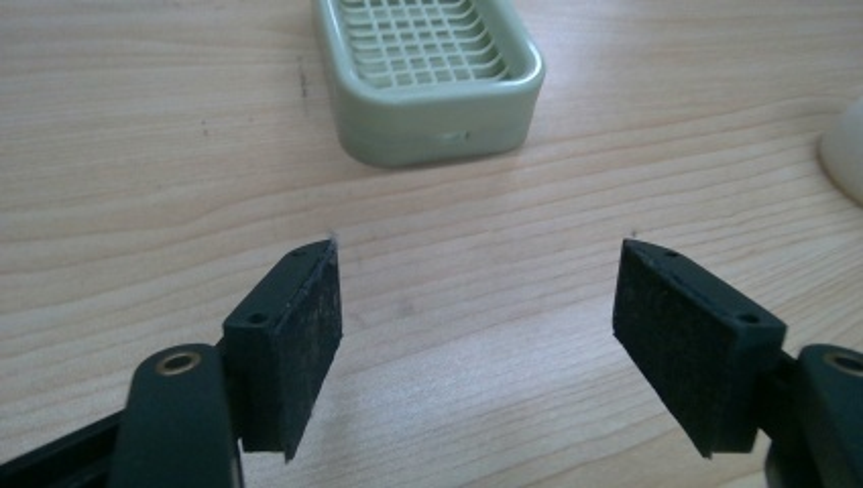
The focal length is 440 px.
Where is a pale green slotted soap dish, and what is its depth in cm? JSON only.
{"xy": [438, 70], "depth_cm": 19.3}
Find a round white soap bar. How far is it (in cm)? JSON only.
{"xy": [837, 153], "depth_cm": 20.6}
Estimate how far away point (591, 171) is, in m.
0.197
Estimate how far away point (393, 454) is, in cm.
12.8
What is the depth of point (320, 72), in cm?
21.1
